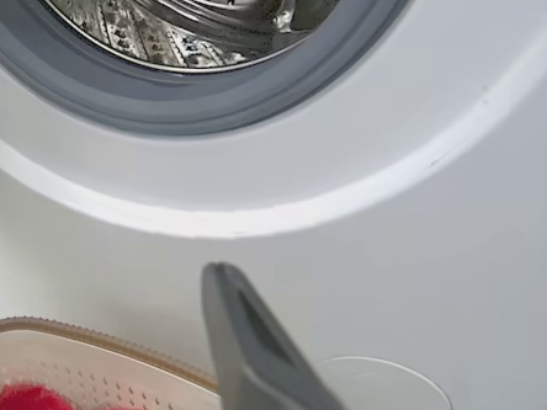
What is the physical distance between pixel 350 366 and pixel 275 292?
9.3cm

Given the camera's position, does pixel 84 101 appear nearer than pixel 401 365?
Yes

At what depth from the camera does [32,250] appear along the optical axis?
21.55 inches

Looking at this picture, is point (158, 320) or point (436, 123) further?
point (158, 320)

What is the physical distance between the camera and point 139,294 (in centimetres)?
54.3

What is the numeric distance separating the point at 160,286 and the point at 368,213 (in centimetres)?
19.2

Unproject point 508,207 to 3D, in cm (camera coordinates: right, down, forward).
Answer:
(12.9, 0.3, 41.0)

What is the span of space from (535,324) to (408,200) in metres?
0.12

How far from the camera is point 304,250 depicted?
0.46 meters

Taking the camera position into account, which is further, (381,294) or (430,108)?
(381,294)

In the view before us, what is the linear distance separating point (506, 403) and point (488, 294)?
113 millimetres

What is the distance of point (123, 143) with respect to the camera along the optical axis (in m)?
0.47

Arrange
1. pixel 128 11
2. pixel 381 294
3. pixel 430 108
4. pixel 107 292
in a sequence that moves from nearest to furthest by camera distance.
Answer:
pixel 430 108 < pixel 381 294 < pixel 107 292 < pixel 128 11

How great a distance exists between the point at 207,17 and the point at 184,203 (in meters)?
0.38

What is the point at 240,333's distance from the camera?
99mm

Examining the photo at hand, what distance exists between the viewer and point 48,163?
0.49m

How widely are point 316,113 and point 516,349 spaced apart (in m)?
0.22

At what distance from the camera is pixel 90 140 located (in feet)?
1.55

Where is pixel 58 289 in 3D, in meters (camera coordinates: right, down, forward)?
(-0.207, 0.083, 0.573)

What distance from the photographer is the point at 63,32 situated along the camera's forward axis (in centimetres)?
47.8

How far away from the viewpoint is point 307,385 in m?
0.09

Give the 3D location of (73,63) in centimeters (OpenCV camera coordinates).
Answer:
(-15.1, -11.2, 46.0)

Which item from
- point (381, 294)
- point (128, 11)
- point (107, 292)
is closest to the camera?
point (381, 294)
